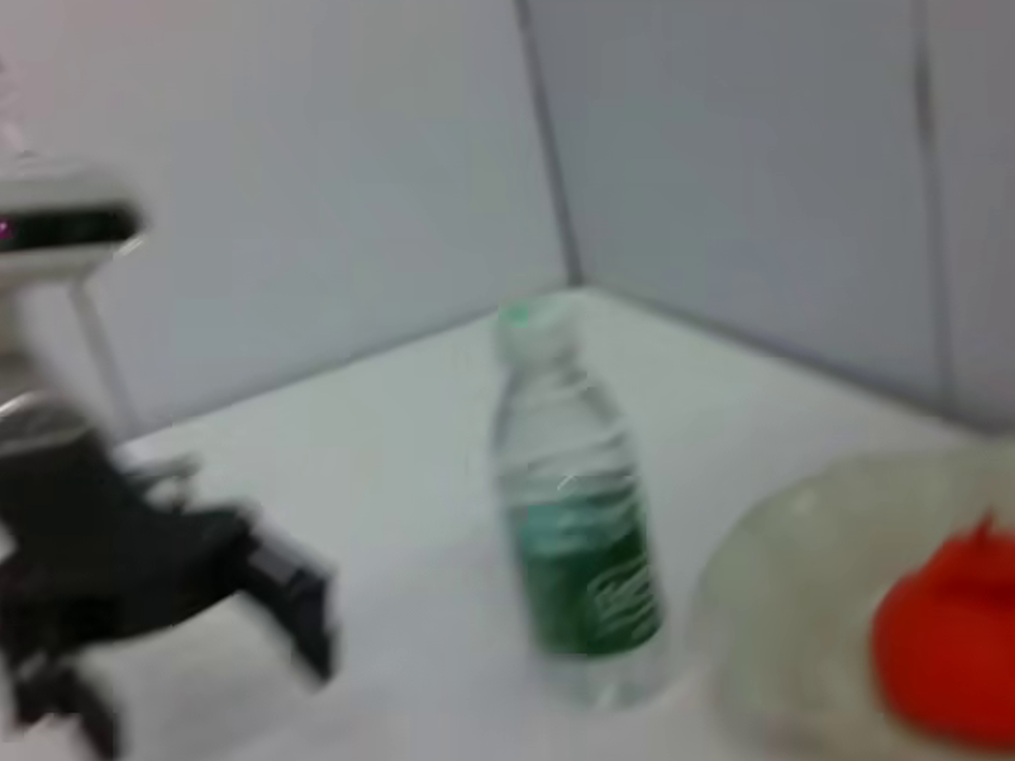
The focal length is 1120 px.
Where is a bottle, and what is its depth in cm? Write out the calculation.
Pixel: (565, 458)
Opposite edges: (506, 518), (640, 491)
Span in the image = √((640 − 506)² + (518 − 491)²) = 137 px
True span ≈ 5.6 cm
Depth = focal length × true span ÷ span in the image = 1120 × 5.6 ÷ 137 = 45.8 cm
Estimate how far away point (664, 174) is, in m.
0.826
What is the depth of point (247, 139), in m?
0.845
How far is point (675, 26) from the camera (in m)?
0.748
